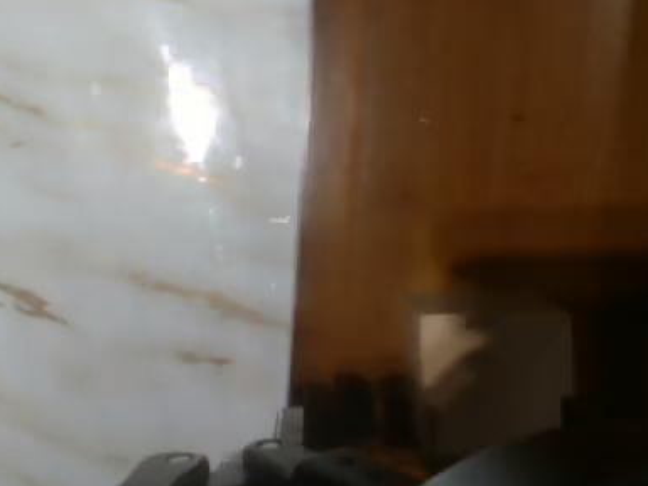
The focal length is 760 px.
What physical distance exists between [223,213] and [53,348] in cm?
16.3

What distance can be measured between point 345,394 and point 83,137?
1.120ft

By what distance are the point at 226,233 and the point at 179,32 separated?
149mm

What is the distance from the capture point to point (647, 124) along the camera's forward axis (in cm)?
29.3

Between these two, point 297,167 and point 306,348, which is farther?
point 297,167

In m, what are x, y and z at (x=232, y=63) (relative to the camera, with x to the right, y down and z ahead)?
(-0.067, -0.130, 0.549)

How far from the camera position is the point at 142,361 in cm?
56.9

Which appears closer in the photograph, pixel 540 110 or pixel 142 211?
pixel 540 110

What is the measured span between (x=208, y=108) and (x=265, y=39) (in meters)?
0.065

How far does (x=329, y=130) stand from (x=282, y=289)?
0.961ft

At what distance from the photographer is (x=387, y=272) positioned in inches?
11.57

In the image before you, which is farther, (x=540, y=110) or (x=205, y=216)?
(x=205, y=216)

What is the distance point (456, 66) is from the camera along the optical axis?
28.8 cm

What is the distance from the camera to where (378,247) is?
29.3cm

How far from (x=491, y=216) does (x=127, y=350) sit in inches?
14.08

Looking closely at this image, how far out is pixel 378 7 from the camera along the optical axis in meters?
0.283

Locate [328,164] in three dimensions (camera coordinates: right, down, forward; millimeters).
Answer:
(2, -30, 289)

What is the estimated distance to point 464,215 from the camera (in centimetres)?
29.4

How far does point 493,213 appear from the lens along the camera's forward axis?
294 mm

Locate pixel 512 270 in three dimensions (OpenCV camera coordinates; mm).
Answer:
(72, 11, 296)

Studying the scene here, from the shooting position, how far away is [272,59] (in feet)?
1.804
